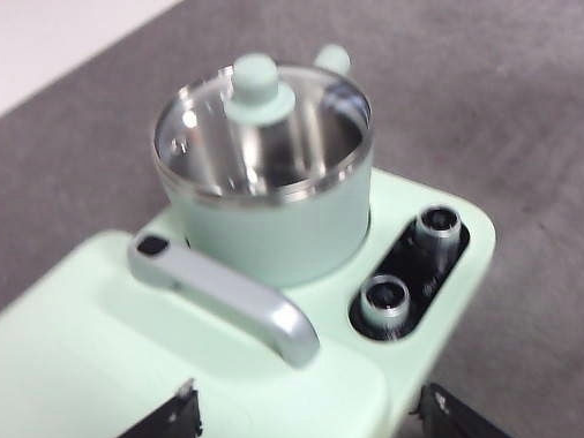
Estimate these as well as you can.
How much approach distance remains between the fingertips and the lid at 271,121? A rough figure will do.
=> 0.26 m forward.
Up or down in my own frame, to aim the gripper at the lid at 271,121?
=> Up.
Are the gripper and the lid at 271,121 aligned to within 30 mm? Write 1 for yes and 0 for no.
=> 0
